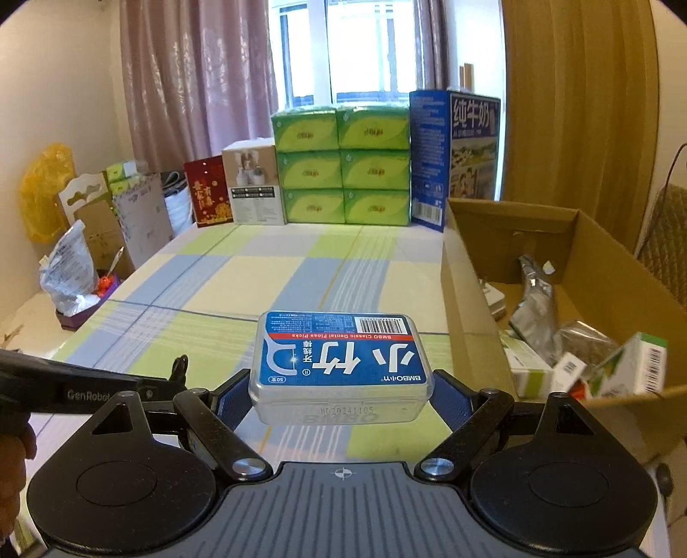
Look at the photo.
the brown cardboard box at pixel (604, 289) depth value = 30.5 cm.
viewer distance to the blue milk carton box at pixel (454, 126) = 49.3 cm.
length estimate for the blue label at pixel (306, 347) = 6.7 cm.
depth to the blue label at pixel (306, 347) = 13.2 cm.
